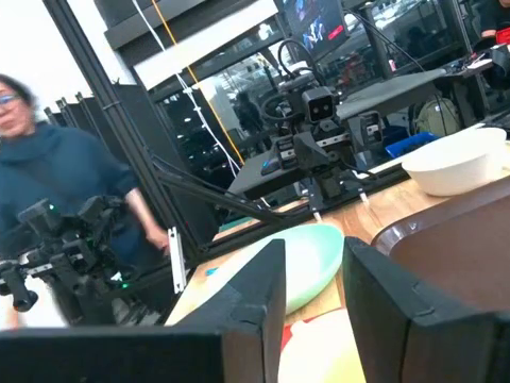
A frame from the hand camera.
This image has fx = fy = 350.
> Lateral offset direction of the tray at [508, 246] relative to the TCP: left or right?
right
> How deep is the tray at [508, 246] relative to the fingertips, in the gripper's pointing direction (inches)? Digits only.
10.0
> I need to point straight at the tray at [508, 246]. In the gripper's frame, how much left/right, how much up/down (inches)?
right by 10.0 and down by 5.6
